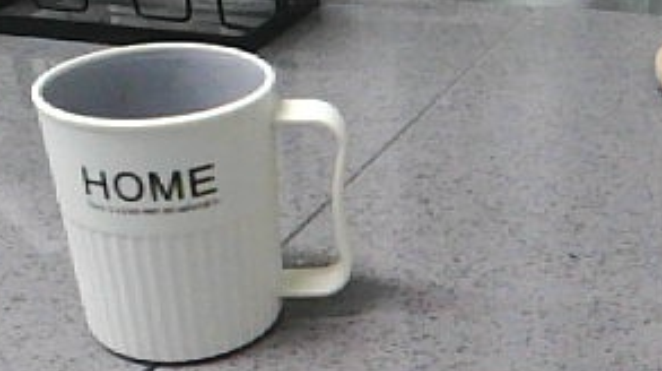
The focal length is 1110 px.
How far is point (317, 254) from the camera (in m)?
0.480
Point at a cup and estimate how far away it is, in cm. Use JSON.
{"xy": [161, 148], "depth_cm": 36.1}
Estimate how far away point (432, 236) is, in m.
0.492
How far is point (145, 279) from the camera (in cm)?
38.7
